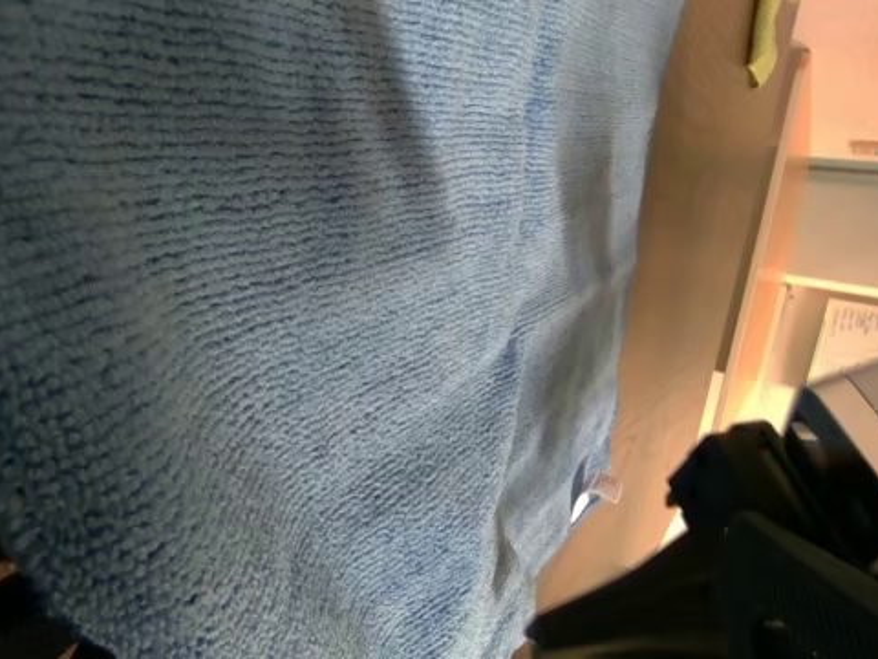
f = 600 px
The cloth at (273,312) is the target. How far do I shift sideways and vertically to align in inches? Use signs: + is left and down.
1.1, -1.1
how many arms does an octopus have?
An octopus has eight arms.
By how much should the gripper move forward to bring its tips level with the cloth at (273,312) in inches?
1.0
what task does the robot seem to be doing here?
Probably handling or folding a towel
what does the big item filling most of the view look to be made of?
It looks like a soft, ribbed terry or microfiber fabric.
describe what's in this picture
A large blue towel is spread over a brownish surface, with black gripper parts at the lower right and lit shelves along the right side.
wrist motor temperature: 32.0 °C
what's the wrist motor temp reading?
The wrist motor temperature is 32.0 °C.
